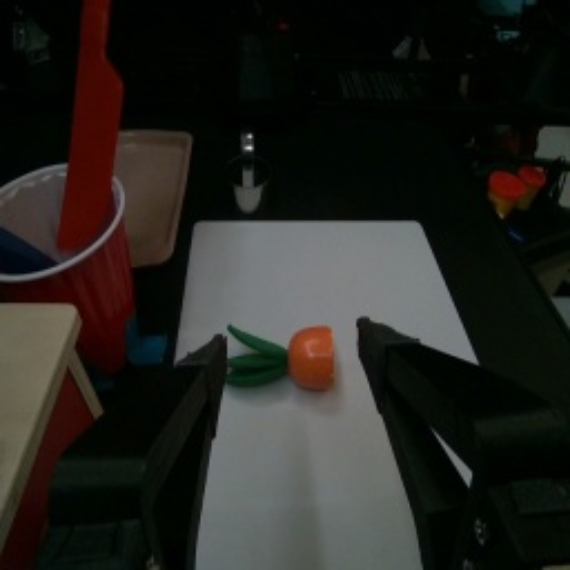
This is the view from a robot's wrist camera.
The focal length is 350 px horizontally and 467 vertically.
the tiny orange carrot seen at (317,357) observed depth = 0.27 m
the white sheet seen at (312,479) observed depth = 0.25 m
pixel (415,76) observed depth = 0.69 m
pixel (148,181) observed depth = 0.46 m
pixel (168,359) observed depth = 0.31 m
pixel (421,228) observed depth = 0.42 m
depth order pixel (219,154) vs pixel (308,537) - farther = pixel (219,154)
